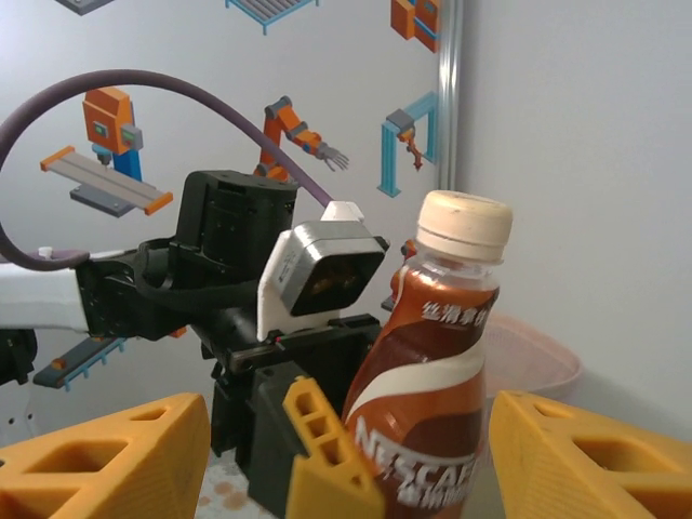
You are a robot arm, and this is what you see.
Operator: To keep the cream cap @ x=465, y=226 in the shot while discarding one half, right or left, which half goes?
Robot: Left
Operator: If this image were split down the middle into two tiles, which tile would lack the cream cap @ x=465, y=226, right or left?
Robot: Left
